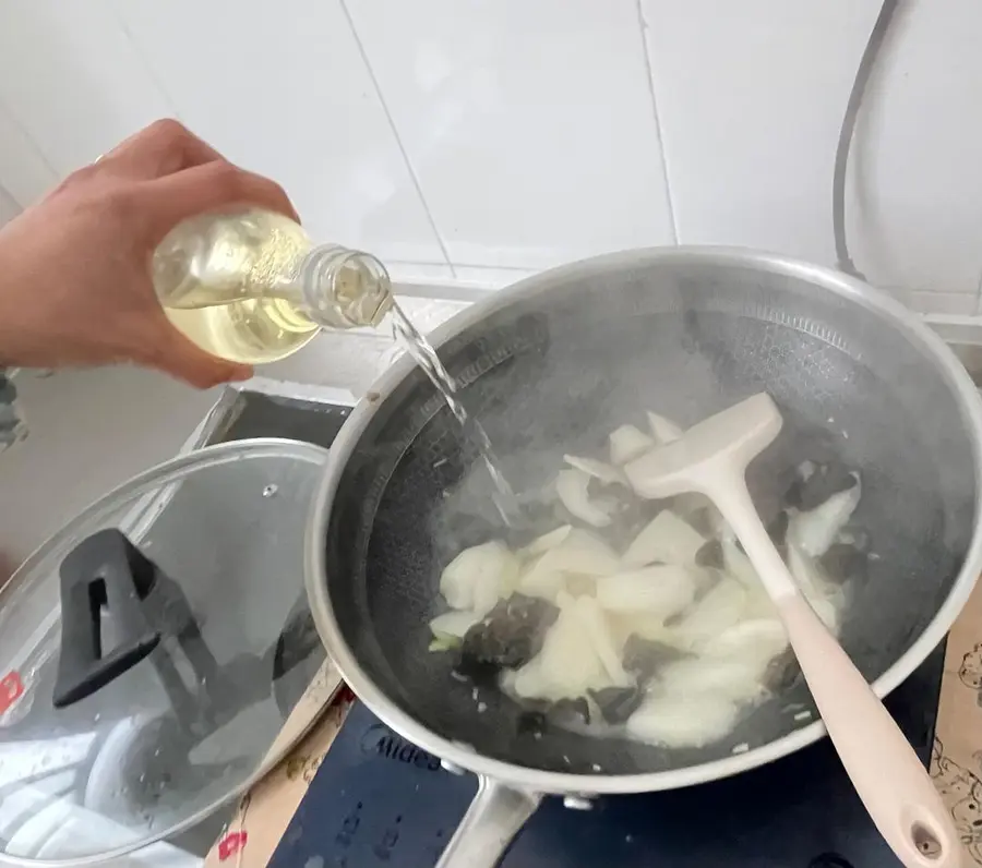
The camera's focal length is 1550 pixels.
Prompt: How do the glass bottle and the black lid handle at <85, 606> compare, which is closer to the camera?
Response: the glass bottle

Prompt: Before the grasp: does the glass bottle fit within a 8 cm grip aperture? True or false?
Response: true

